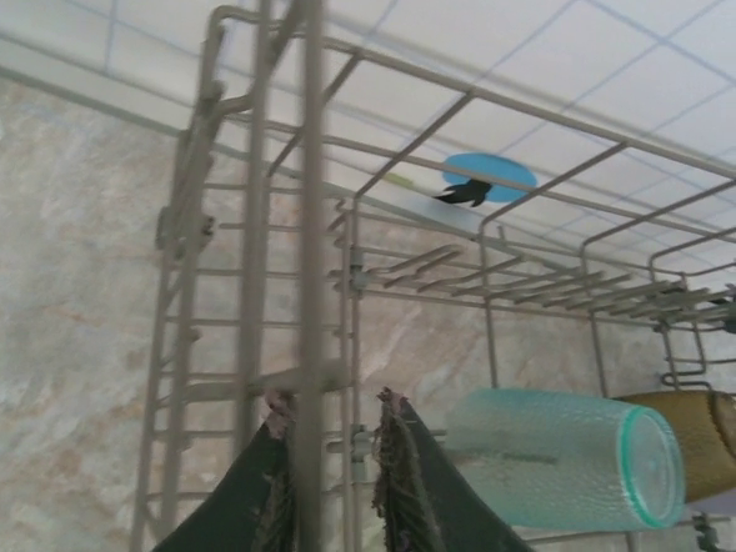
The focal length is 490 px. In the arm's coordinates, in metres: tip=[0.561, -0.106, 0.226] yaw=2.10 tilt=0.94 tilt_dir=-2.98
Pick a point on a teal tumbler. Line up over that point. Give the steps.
Teal tumbler: at (554, 458)
Spot straight below the gripper: (179, 440)
Error right in the picture ≈ 0.158 m
Error up in the picture ≈ -0.010 m
Picture right, in the arm's axes = (cos(yaw), sin(yaw)) = (cos(2.10), sin(2.10)) = (-0.505, 0.863)
Picture up, in the arm's axes = (-sin(yaw), cos(yaw)) = (-0.863, -0.505)
Move = error right · picture right + error up · picture up = 0.158 · (-0.505, 0.863) + (-0.010) · (-0.863, -0.505) = (-0.071, 0.141) m
Target = tip + move = (0.561, -0.106) + (-0.071, 0.141) = (0.490, 0.035) m
Length of the move = √((-0.071)² + 0.141²) = 0.158 m
Already lined up (within 0.02 m)? 0.158 ≥ 0.02, so no
